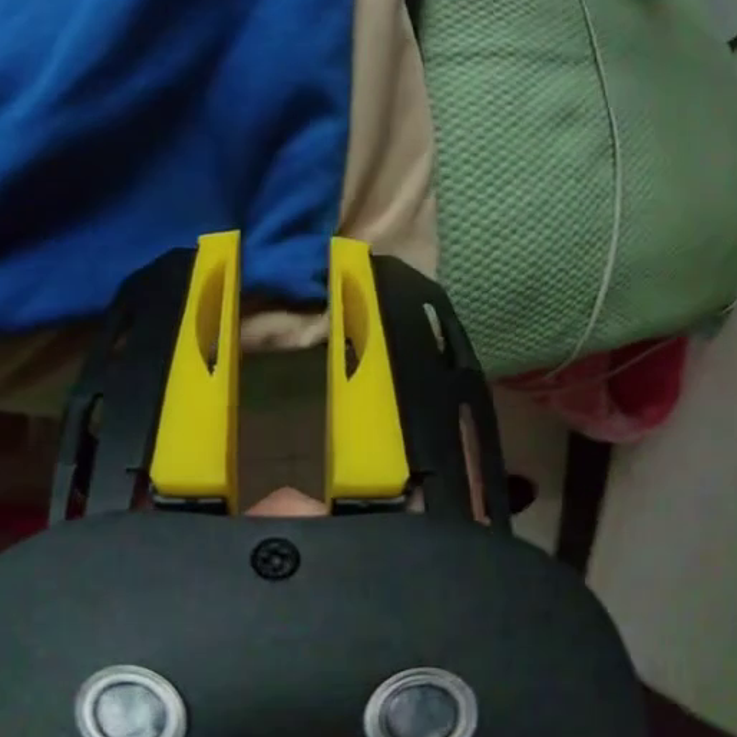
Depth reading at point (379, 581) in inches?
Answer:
2.1 inches
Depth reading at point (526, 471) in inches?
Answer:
31.4 inches
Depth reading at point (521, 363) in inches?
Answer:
8.6 inches
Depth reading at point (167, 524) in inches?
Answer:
2.1 inches
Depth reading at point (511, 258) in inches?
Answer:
7.2 inches
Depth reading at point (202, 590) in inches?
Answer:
1.9 inches
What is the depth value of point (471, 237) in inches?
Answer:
6.8 inches
